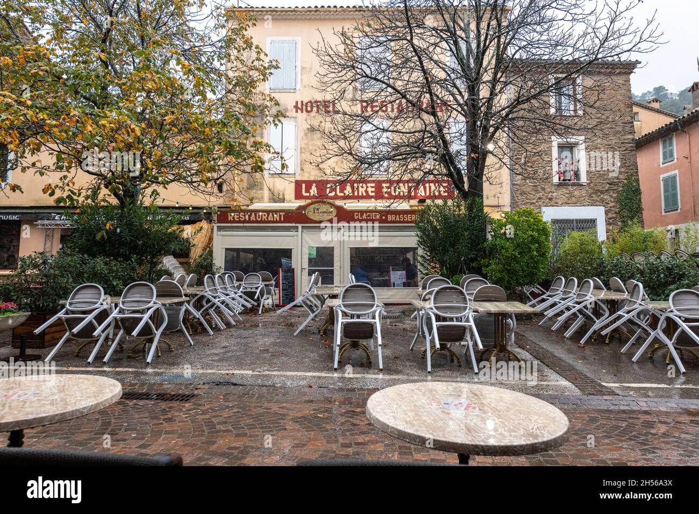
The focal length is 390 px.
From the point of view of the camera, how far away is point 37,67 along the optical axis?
7.03 meters

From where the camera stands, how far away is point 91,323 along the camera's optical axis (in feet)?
19.4

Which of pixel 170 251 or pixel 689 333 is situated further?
pixel 170 251

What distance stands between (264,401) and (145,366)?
91.8 inches

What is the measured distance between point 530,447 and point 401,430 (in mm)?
468

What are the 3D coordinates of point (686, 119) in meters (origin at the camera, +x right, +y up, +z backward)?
(14.11, 5.76, -16.48)

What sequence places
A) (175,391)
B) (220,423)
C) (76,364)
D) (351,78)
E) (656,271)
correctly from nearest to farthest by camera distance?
(220,423)
(175,391)
(76,364)
(656,271)
(351,78)

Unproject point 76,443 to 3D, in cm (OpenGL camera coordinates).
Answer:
(-219, -149, -316)

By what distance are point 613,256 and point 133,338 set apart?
37.6 feet

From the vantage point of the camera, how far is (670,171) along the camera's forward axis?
18.0 meters

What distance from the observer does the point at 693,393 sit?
4.53m

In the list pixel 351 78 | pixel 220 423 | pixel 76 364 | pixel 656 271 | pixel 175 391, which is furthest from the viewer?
pixel 351 78

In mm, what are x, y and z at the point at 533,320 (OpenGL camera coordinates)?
(4680, -1619, -10000)

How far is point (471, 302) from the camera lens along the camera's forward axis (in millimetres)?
6078

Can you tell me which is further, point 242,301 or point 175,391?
point 242,301

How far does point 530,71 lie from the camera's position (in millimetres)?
9273

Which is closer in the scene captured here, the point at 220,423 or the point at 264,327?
the point at 220,423

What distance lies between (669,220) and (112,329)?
73.3ft

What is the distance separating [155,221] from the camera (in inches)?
363

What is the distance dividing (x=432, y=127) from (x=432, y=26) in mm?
2446

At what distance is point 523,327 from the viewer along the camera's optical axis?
356 inches

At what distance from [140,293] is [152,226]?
3.81 m

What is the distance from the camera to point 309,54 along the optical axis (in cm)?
1570
